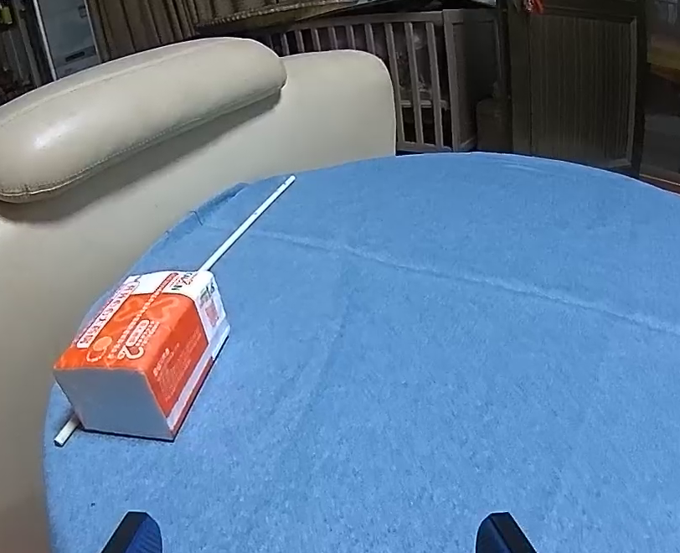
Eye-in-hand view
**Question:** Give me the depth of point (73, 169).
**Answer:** 0.543 meters

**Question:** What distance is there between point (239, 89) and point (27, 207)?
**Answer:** 0.356 meters

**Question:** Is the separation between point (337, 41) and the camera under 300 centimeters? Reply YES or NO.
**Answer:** YES

